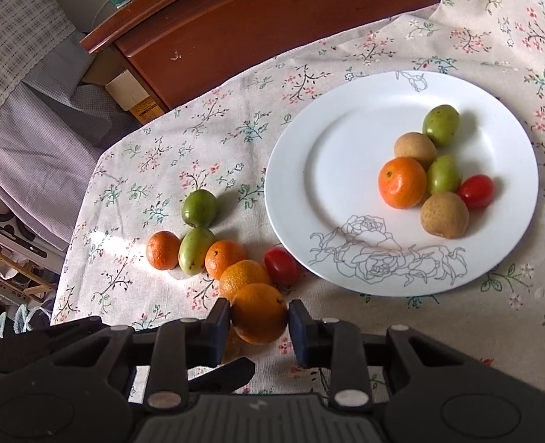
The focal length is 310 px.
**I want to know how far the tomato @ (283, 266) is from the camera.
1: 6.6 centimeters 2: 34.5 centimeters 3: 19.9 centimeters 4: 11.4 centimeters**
3

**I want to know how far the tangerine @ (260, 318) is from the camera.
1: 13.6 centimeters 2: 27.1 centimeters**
1

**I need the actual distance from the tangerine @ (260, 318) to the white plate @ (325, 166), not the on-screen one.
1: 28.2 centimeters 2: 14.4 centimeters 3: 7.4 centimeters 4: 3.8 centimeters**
2

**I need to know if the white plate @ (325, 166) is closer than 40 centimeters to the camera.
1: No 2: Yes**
2

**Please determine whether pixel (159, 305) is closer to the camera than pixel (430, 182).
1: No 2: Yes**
1

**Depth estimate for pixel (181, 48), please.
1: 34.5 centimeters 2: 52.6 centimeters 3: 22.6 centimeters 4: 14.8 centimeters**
1

